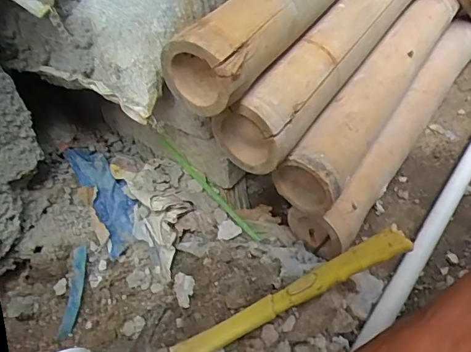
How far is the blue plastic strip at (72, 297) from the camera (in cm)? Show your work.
Edge pixels: (83, 245), (66, 336)
Actual size: about 9.8 cm
Size in pixels = sqrt((83 - 66)^2 + (336 - 245)^2) = 93 px
Focal length: about 470 px
Depth = focal length * actual size / size in pixels = 470 * 9.8 / 93 = 49.5 cm
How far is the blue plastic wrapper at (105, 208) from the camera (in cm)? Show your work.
Edge pixels: (70, 147), (120, 255)
Actual size: about 13.6 cm
Size in pixels = sqrt((120 - 70)^2 + (255 - 147)^2) = 119 px
Depth = focal length * actual size / size in pixels = 470 * 13.6 / 119 = 53.7 cm
